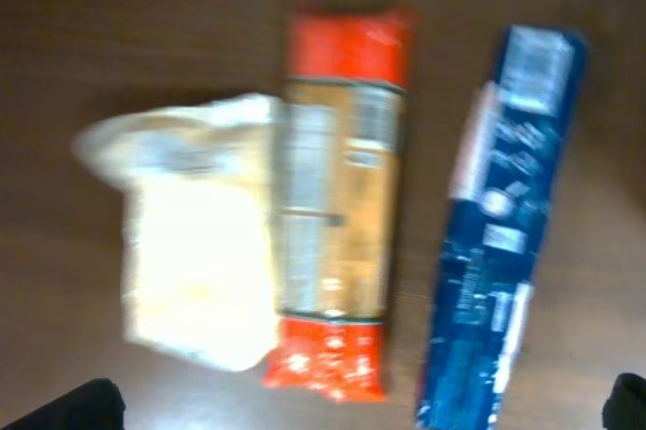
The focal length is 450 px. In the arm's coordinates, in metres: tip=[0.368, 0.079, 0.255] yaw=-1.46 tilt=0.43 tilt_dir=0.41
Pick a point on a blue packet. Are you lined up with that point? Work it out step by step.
Blue packet: at (523, 104)
Spot straight below the gripper: (426, 273)
Gap right in the image ≈ 0.062 m
Gap up in the image ≈ 0.117 m
Image right, in the arm's axes = (cos(yaw), sin(yaw)) = (cos(-1.46), sin(-1.46)) = (0.111, -0.994)
Image up, in the arm's axes = (-sin(yaw), cos(yaw)) = (0.994, 0.111)
Move = gap right × image right + gap up × image up = 0.062 × (0.111, -0.994) + 0.117 × (0.994, 0.111) = (0.123, -0.049) m
Goal = tip + move = (0.368, 0.079) + (0.123, -0.049) = (0.491, 0.030) m
Distance to move = √(0.123² + (-0.049)²) = 0.132 m
Lined up (within 0.02 m)? 0.132 ≥ 0.02, so no
